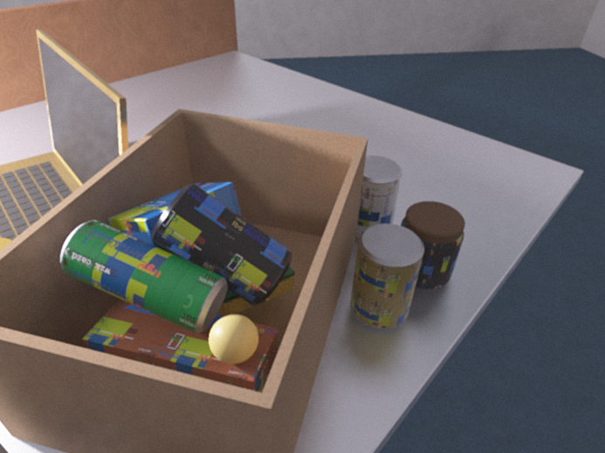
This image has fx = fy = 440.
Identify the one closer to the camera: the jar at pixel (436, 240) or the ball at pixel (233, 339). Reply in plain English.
Closer: the ball
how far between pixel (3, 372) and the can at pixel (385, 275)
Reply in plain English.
approx 34.5 cm
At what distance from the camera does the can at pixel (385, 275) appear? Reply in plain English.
Approximately 46.9 cm.
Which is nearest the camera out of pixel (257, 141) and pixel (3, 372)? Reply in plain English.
Pixel (3, 372), it seems.
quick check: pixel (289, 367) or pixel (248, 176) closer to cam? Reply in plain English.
Pixel (289, 367) is closer.
